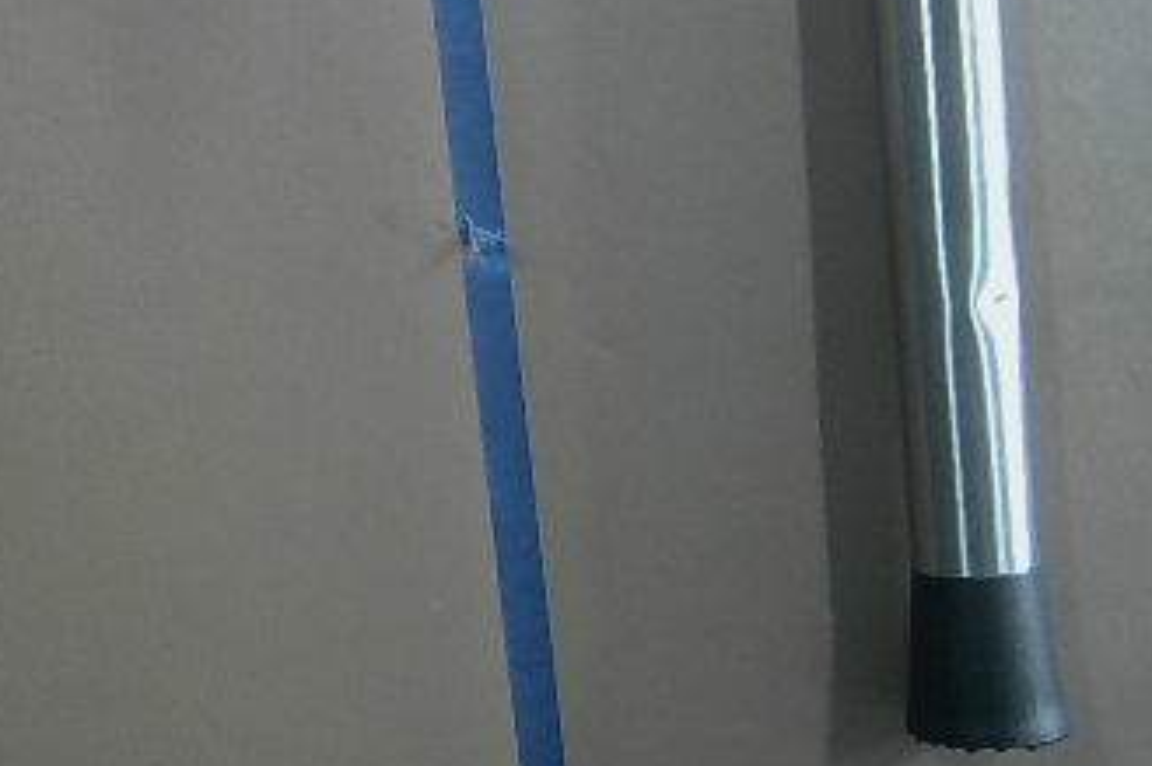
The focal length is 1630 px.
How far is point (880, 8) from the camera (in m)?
0.331
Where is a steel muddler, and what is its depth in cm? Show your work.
Pixel: (950, 218)
Opposite edges: (894, 232), (1019, 226)
Size in pixels = sqrt((1019 - 894)^2 + (232 - 226)^2) = 125 px
Real size: about 2.4 cm
Depth = focal length * real size / size in pixels = 1630 * 2.4 / 125 = 31.3 cm
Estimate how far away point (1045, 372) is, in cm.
34.7
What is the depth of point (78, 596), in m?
0.350
